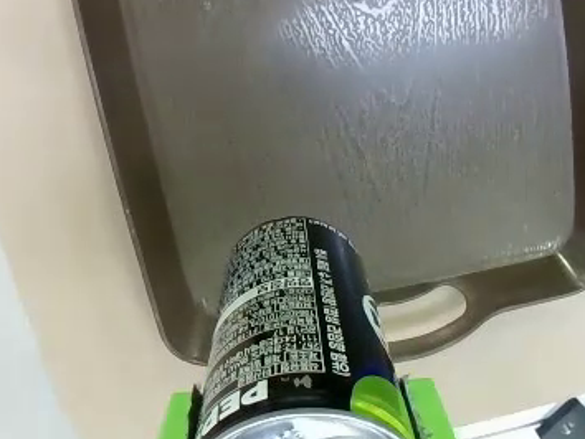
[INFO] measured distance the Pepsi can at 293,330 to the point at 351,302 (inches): 0.9
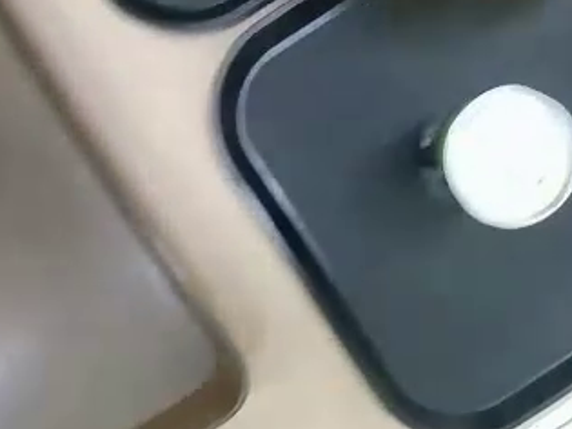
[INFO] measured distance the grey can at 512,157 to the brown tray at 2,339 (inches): 12.1
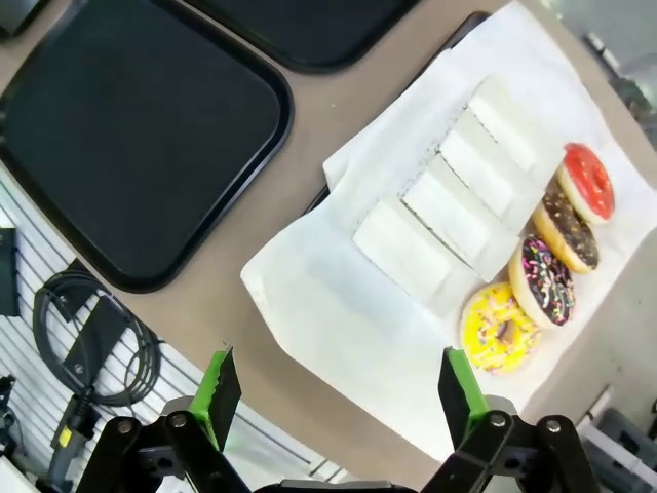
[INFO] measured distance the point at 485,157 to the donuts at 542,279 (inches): 4.8
